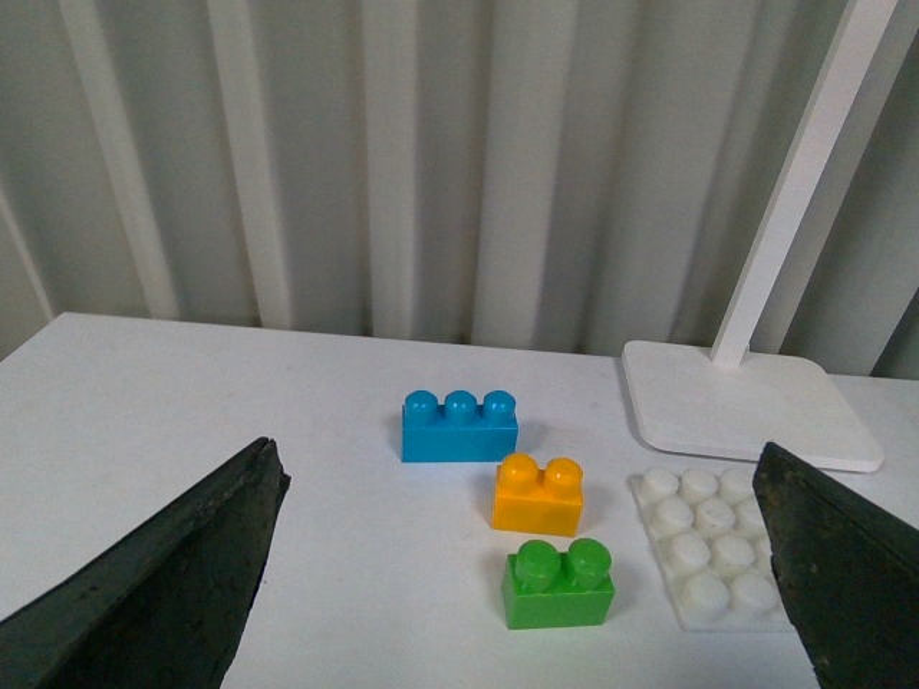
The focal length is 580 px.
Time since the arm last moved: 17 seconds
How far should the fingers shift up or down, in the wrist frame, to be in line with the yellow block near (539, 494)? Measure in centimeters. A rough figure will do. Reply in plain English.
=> You need 23 cm down.
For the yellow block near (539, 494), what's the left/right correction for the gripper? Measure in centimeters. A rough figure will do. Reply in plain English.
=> Looks like 5 cm to the right.
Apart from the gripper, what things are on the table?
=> Blue, orange and green toy bricks, a white studded piece, and a white base with a post
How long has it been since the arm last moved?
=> It has been 17 seconds since the arm last moved.
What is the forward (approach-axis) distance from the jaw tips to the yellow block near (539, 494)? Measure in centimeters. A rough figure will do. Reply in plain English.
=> 23 cm ahead.
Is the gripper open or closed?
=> The gripper is open.
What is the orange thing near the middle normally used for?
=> Building and stacking in play
